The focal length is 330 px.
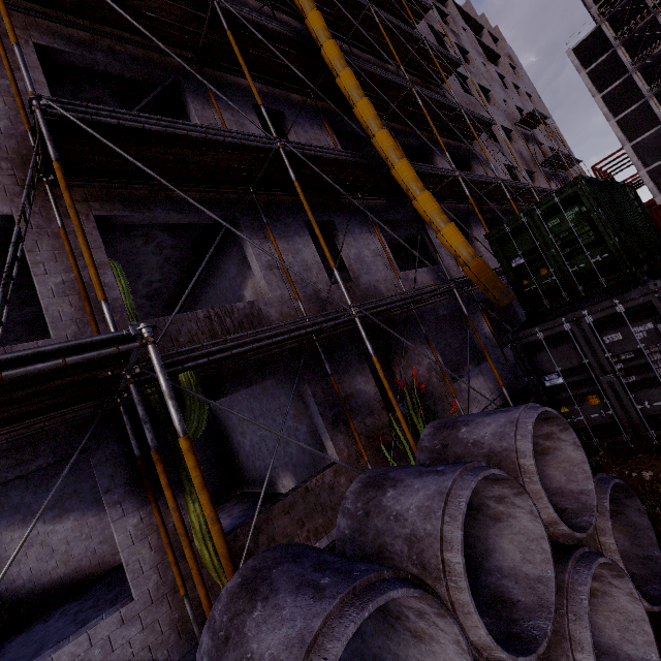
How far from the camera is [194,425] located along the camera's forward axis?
5508mm

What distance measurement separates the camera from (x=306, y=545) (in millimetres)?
2562

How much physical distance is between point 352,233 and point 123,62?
6.89 meters

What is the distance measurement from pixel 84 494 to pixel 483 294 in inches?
638

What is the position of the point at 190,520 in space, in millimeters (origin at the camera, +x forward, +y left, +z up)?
(5293, 2241, -3035)

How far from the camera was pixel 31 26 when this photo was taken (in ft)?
22.1

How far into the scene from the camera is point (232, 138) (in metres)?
6.36

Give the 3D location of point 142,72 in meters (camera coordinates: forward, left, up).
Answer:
(7.96, 4.54, 6.21)

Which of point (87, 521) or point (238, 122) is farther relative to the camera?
point (87, 521)

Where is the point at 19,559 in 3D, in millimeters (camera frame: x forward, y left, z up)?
(9414, 8870, -6516)

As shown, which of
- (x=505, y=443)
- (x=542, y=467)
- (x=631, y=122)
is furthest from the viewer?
(x=631, y=122)

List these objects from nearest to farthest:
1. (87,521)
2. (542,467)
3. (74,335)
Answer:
(542,467)
(74,335)
(87,521)

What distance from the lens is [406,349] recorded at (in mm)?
9781

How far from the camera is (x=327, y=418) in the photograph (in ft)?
24.3

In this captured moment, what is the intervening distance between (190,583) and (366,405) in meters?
4.79

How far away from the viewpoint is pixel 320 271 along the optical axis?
29.3 ft

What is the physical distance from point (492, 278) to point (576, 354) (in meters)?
2.11

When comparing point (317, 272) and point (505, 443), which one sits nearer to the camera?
point (505, 443)

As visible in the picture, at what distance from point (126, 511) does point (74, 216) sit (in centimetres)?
421

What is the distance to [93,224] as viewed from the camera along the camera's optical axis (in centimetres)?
605

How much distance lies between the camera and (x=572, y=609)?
2.38m

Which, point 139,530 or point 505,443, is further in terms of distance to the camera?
point 139,530

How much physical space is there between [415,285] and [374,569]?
1016 centimetres
